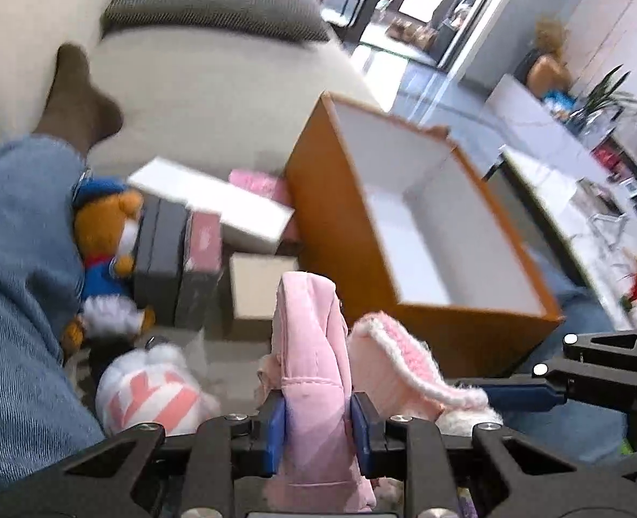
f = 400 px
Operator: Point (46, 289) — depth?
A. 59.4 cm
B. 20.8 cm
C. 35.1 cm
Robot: B
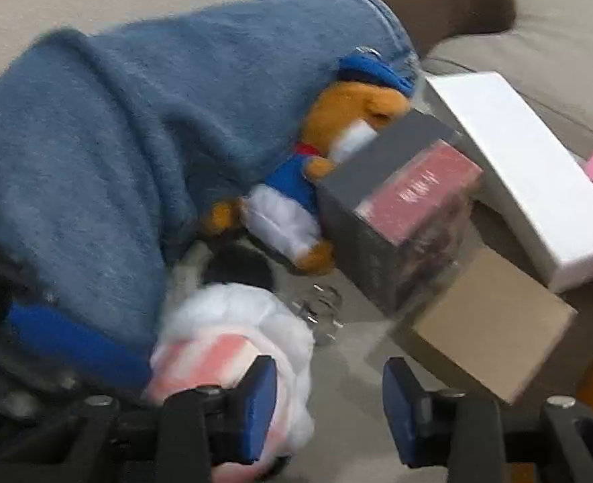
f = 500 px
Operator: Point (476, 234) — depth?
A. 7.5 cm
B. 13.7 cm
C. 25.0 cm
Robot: C
